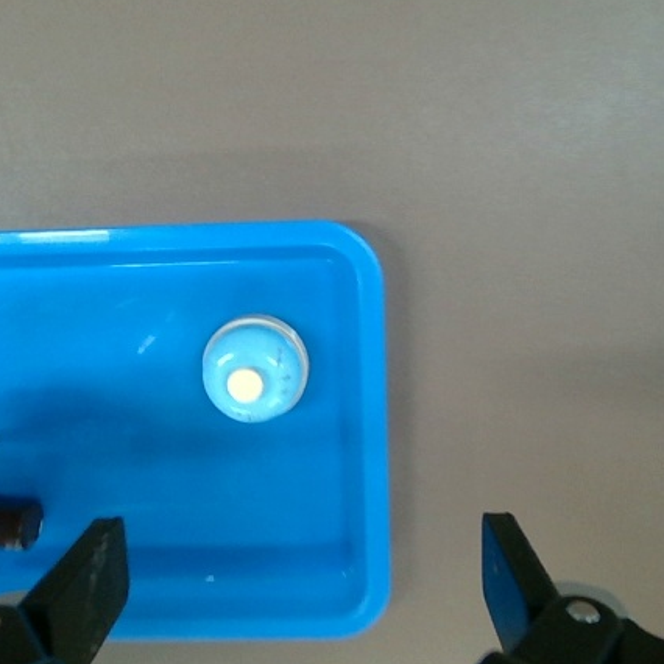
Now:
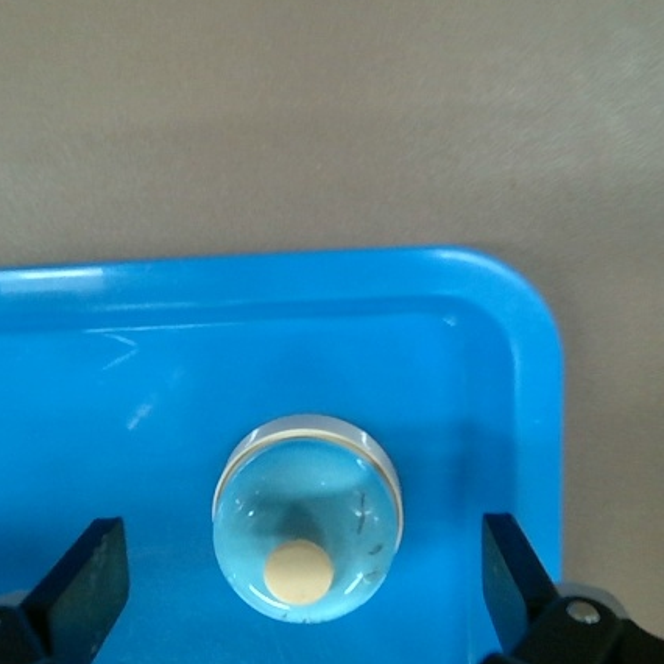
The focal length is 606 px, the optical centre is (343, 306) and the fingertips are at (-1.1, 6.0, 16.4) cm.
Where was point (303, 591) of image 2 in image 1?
[247, 393]
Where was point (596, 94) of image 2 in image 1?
[412, 141]
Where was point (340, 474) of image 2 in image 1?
[269, 339]
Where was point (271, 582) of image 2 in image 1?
[231, 388]
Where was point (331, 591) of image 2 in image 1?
[262, 395]
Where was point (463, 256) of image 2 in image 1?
[338, 227]
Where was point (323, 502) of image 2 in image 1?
[259, 351]
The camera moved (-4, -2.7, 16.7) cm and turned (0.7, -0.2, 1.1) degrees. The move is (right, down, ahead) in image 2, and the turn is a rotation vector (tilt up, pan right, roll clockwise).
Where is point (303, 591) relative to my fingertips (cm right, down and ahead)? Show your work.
In image 1: (247, 393)
Lens distortion: small
Corrected for the turn = (247, 393) rotated by (-0.7, 0.2, -1.1) degrees = (251, 402)
Disparity in y = 402 - 591 = -189 px
Pixels from centre = 402 - 306 = 96 px
Depth = (focal length * move down - pixels from centre * move ahead) / disparity = (606 * (-2.7) - 96 * 16.7) / (-189) = (-1636.2 - 1603.2) / (-189) = -3239.4 / (-189) = 17.1 cm
Right of the camera = (x - centre x) * depth / focal length = (303 - 343) * 17.1 / 606 = -1.1 cm
Down from the camera = (y - centre y) * depth / focal length = (591 - 306) * 17.1 / 606 = 8.0 cm
From the fingertips = (right, down, depth) - fingertips = (-1.1, 8.0, 17.1) - (-1.1, 6.0, 16.4) = (0.0, 2.0, 0.7) cm
Between the fingers? no
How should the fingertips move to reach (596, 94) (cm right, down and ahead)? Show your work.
In image 1: (412, 141)
Lens distortion: small
Corrected for the turn = (412, 141) rotated by (-0.7, 0.2, -1.1) degrees = (411, 148)
Disparity in x = 411 - 596 = -185 px
Pixels from centre = 411 - 343 = 68 px
Depth = (focal length * move right - pixels from centre * move ahead) / disparity = (606 * (-4) - 68 * 16.7) / (-185) = (-2424 - 1135.6) / (-185) = -3559.6 / (-185) = 19.2 cm
Right of the camera = (x - centre x) * depth / focal length = (596 - 343) * 19.2 / 606 = 8.0 cm
Down from the camera = (y - centre y) * depth / focal length = (94 - 306) * 19.2 / 606 = -6.7 cm
From the fingertips = (right, down, depth) - fingertips = (8.0, -6.7, 19.2) - (-1.1, 6.0, 16.4) = (9.1, -12.7, 2.8) cm
Between the fingers? no
